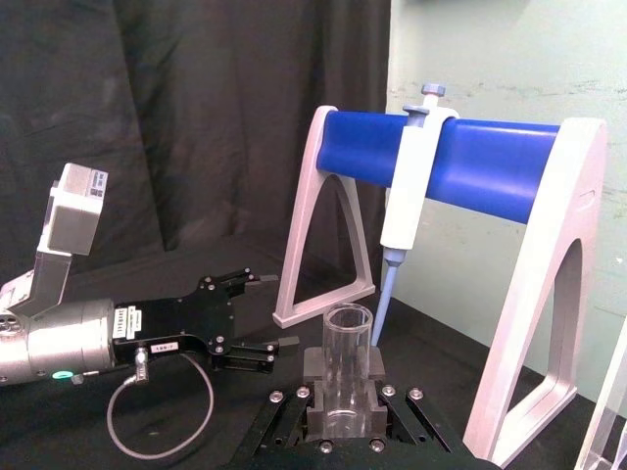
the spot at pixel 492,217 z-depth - 29.4 in
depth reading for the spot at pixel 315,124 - 18.2 in
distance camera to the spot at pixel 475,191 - 12.0 in
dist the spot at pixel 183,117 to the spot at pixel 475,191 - 22.2 in
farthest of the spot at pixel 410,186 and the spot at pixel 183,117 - the spot at pixel 183,117
